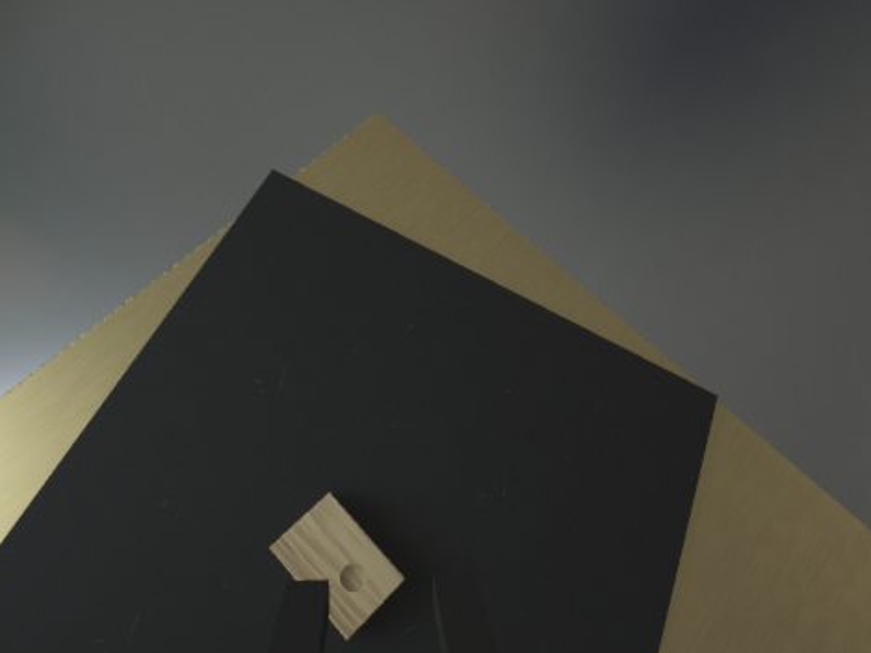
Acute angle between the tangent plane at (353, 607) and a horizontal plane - 0 degrees
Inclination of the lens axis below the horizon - 64 degrees
